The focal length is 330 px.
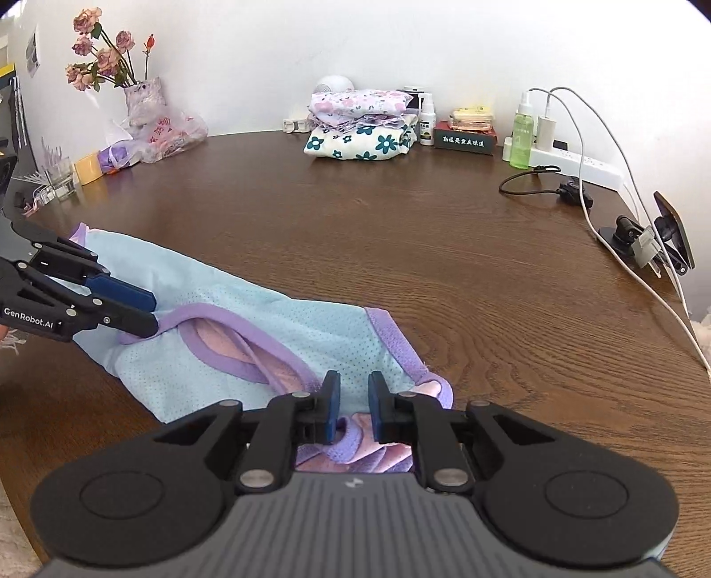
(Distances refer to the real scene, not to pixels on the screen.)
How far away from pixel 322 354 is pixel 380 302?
0.06m

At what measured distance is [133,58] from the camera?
0.63 metres

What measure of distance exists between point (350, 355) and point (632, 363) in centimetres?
19.1

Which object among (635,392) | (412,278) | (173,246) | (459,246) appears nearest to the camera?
(635,392)

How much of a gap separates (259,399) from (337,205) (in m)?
0.25

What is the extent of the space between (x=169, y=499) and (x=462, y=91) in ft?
2.26

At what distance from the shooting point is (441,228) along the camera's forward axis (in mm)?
300

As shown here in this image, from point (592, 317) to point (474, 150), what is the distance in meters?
0.40

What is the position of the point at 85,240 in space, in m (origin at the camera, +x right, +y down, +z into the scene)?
(-0.384, -0.086, 0.350)

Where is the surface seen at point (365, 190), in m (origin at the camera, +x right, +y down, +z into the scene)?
(0.011, -0.130, 0.377)

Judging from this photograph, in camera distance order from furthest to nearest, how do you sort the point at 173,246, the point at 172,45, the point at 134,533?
the point at 172,45, the point at 173,246, the point at 134,533

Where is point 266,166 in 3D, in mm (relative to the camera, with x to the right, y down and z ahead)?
(-142, -214, 485)

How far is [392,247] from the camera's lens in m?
0.28

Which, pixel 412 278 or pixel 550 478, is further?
pixel 412 278

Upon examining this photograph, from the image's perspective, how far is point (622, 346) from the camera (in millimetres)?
177

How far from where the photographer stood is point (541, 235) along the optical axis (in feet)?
0.94

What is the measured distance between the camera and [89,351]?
7.77 inches

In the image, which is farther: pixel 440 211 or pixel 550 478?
pixel 440 211

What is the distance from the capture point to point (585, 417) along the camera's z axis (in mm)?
144

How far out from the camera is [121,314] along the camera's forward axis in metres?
0.18

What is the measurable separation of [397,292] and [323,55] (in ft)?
2.09

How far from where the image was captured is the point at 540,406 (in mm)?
155

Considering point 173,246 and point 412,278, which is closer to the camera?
point 412,278
